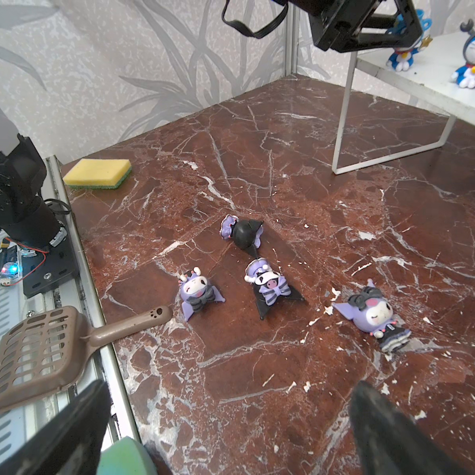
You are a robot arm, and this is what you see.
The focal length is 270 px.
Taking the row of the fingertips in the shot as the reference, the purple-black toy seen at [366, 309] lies above it.
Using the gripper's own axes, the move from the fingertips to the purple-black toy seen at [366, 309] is 13.9 cm to the right, 8.6 cm down and 14.0 cm forward.
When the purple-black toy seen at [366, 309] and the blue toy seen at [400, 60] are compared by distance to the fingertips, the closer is the purple-black toy.
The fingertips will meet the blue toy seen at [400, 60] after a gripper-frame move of 19.3 cm to the right, 12.0 cm up and 27.6 cm forward.
